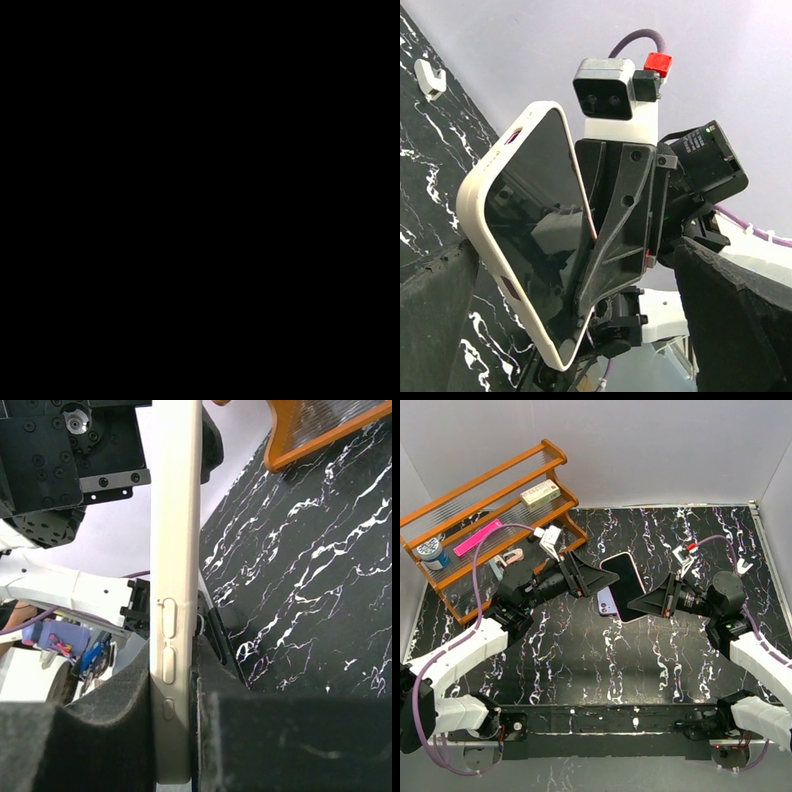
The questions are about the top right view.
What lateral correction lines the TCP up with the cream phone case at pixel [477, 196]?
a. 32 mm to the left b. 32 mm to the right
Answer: a.
